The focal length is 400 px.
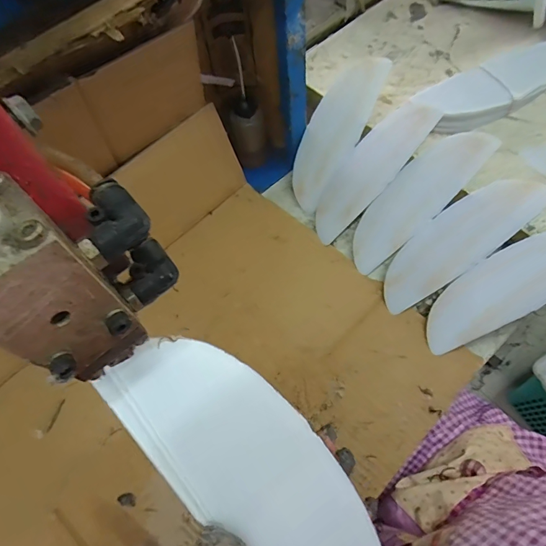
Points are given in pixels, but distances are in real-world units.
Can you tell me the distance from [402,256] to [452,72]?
295mm

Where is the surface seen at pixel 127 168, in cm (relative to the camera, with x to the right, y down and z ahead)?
(-17.3, -12.5, 47.4)

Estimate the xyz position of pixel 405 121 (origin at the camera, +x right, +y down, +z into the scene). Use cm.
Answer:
(17.1, -19.5, 51.4)

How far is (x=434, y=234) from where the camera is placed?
48.4 cm

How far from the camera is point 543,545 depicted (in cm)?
25.4

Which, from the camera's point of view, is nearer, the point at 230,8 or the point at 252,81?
the point at 230,8

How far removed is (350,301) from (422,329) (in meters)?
0.089

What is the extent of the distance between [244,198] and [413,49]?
339 mm

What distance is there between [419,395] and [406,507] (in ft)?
0.401

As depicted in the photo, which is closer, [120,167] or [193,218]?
[120,167]

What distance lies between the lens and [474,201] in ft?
1.565

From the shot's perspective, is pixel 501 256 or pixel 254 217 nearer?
pixel 501 256

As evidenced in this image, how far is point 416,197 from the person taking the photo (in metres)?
0.491

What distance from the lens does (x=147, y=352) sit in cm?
23.4

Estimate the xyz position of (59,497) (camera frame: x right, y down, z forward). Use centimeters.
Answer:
(-22.2, 23.4, 41.5)

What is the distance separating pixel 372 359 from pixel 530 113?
0.383 meters

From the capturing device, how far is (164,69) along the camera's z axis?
1.387 ft

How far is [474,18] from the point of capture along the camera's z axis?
1.984ft

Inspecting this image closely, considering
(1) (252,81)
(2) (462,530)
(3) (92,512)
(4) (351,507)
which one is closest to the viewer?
(4) (351,507)

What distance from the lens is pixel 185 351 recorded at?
240 mm

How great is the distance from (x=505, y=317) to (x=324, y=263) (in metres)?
0.215

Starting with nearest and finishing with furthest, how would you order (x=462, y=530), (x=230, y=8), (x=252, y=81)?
1. (x=462, y=530)
2. (x=230, y=8)
3. (x=252, y=81)

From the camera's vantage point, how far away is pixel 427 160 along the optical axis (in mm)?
486
